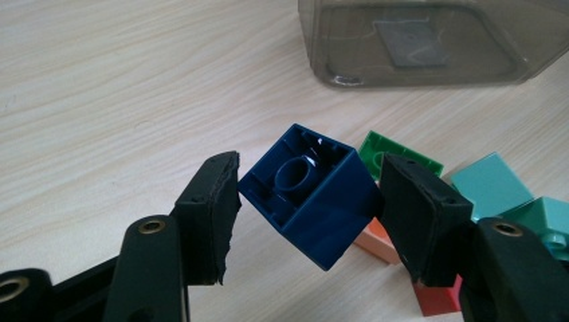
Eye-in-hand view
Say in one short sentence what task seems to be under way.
The gripper seems to be picking up plastic bricks, perhaps to put them in the container.
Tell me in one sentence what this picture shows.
It shows a black gripper grasping a dark blue toy brick over a pale wooden surface, with other colourful bricks and a clear container nearby.
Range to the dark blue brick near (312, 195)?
3 in
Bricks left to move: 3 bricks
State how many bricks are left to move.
3 bricks
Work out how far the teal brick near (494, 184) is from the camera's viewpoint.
7 in
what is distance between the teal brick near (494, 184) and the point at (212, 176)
6 in
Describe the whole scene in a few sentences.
A black two-fingered gripper holds a dark blue plastic building brick above a light wood-grain surface. Green, teal, orange and red bricks lie beneath and beside the gripper's right finger. A see-through, smoky plastic container stands at the top right.
